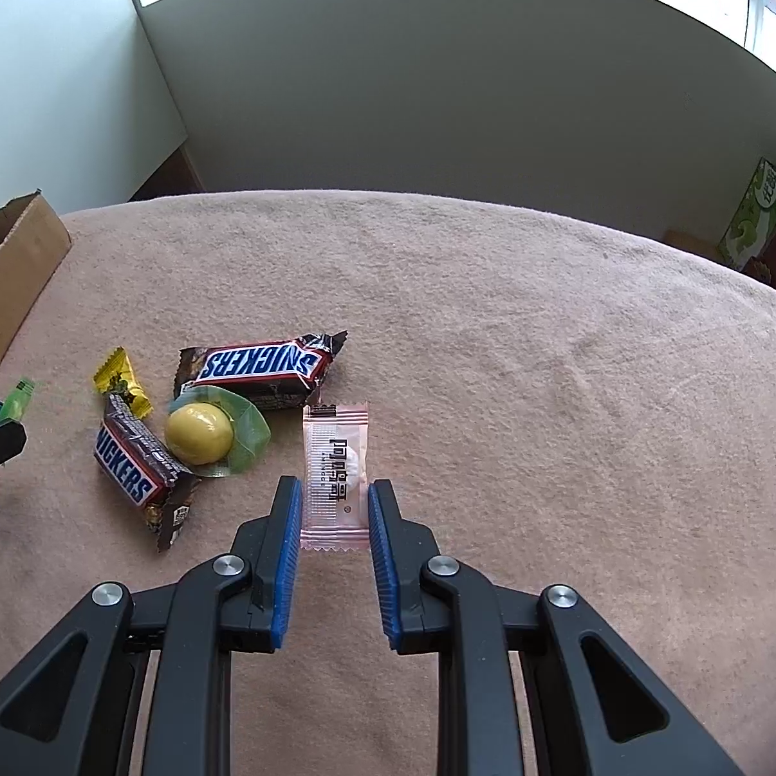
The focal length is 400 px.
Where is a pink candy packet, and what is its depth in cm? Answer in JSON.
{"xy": [336, 486], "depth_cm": 12.5}
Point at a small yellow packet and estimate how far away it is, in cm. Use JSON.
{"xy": [114, 379], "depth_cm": 19.1}
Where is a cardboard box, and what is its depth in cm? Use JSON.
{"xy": [7, 257], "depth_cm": 21.7}
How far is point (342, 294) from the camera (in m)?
0.200
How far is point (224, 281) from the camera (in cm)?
22.1
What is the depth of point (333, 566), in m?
0.139
